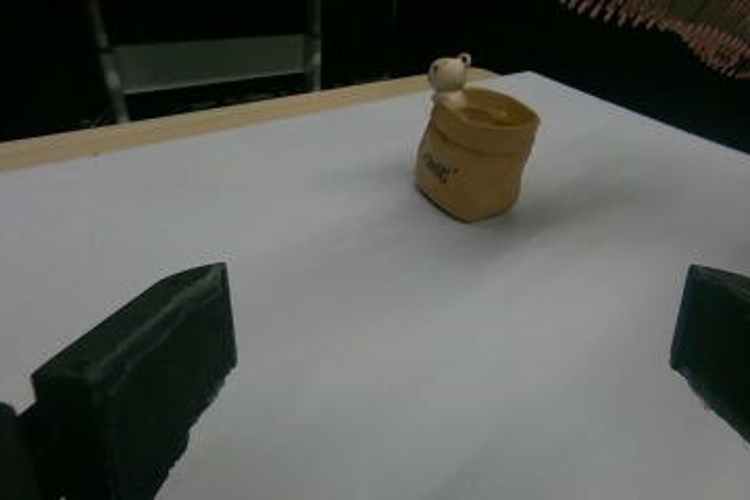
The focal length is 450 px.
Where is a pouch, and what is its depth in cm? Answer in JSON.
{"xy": [473, 151], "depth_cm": 30.6}
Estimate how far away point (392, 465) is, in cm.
19.0
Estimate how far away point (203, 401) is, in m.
0.077
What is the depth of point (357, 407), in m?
0.210
